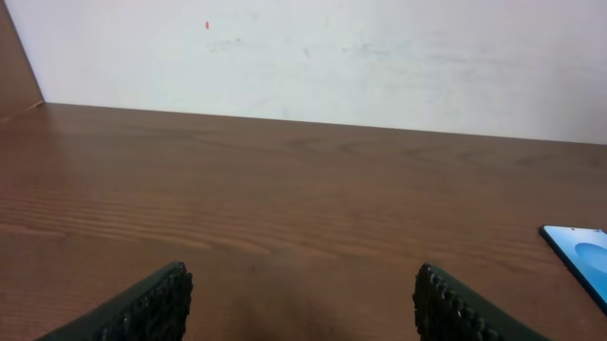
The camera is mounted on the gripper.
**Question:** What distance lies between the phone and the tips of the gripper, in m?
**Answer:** 0.401 metres

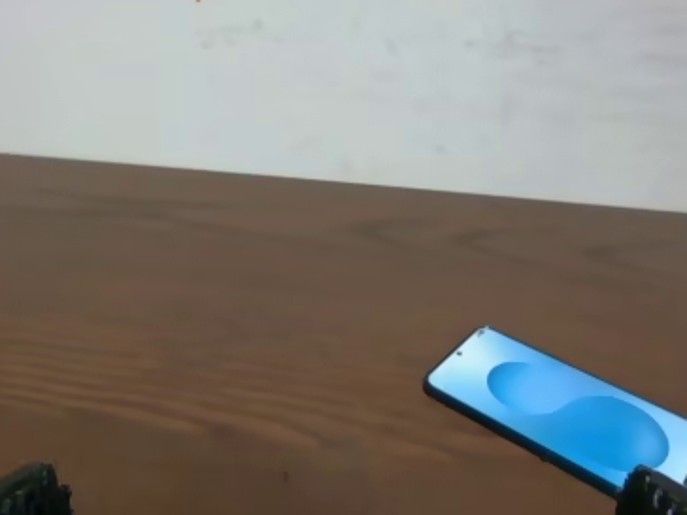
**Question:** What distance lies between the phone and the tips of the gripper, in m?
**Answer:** 0.274 metres

